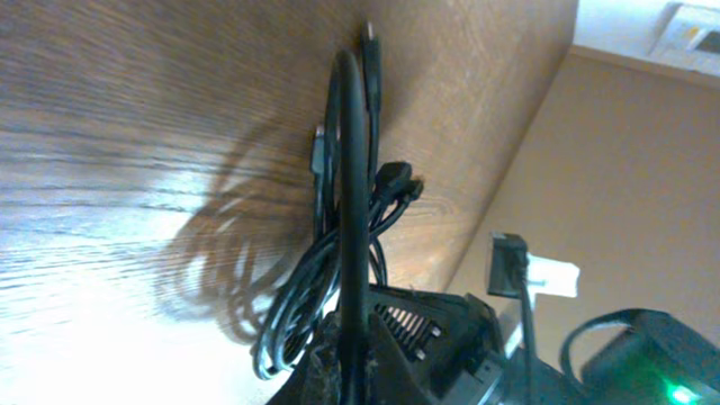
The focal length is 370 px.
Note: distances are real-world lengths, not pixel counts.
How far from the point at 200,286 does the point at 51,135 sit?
9.8 centimetres

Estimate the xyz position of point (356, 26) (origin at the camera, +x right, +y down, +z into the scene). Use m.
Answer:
(-0.003, -0.091, 0.188)

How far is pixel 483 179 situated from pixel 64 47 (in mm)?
623

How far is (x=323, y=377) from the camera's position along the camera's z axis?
0.06m

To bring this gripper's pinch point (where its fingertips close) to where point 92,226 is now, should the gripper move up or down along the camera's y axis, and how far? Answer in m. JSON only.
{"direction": "up", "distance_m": 0.026}

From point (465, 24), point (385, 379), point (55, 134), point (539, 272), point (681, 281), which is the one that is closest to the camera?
point (385, 379)

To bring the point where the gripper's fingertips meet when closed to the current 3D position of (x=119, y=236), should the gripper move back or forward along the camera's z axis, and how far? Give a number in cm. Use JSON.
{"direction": "forward", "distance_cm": 3.7}

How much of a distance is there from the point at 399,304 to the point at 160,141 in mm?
204

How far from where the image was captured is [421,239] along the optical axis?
0.48 m

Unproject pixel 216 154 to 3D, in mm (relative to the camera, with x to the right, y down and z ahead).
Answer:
(-60, -20, 151)

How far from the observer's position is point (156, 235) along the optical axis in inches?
5.69

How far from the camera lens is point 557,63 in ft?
2.53

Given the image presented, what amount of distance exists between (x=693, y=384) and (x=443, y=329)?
0.14 m

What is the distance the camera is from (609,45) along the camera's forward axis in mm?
761

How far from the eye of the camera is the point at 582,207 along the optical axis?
817 millimetres

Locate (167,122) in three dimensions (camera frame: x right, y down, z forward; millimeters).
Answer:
(-68, -28, 128)

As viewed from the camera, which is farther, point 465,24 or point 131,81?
point 465,24

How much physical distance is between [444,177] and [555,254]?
54.5cm

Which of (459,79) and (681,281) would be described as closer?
(459,79)

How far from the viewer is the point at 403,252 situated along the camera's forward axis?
438mm

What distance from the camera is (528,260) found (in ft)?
0.81

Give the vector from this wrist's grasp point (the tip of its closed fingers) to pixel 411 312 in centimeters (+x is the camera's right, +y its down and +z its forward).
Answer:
(3.8, 4.7, 17.7)

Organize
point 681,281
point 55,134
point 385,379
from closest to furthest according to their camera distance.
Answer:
1. point 385,379
2. point 55,134
3. point 681,281

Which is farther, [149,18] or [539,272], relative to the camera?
[539,272]

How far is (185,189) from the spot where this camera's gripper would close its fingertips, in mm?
95

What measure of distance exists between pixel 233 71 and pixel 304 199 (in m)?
0.09

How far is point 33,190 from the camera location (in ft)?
0.34
